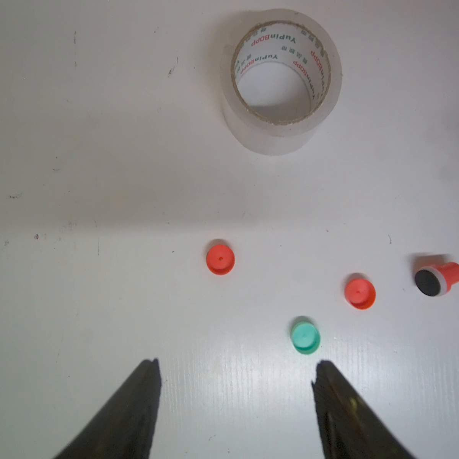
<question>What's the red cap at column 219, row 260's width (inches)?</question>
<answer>Around 1.0 inches.</answer>
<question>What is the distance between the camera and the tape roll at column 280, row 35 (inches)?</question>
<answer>Around 8.6 inches.</answer>
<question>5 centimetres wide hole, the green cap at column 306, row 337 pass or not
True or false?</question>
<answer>True.</answer>
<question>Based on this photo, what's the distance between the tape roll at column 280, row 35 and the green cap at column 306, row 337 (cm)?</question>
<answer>Around 25.0 centimetres.</answer>
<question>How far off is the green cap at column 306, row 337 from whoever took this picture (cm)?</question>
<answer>Around 23.8 centimetres.</answer>
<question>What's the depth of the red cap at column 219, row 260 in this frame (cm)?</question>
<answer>Around 23.8 centimetres.</answer>
